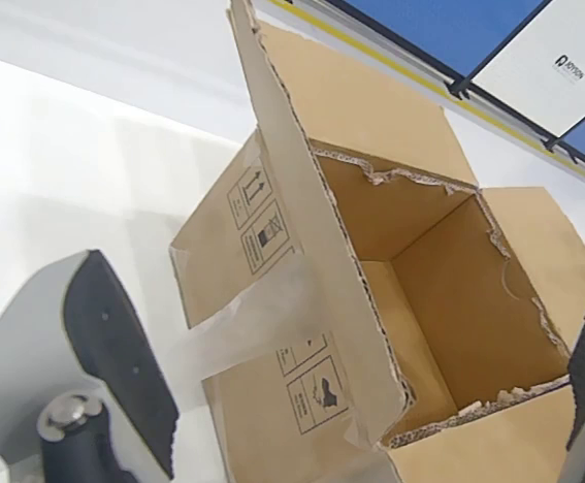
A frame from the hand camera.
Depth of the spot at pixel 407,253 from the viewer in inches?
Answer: 22.9 in
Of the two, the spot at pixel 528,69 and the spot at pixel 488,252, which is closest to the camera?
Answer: the spot at pixel 488,252
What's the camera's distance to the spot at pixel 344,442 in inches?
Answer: 10.8 in
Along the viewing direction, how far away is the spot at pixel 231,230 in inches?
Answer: 14.7 in
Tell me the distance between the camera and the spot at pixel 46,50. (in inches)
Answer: 54.5 in
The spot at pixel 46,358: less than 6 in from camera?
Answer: yep
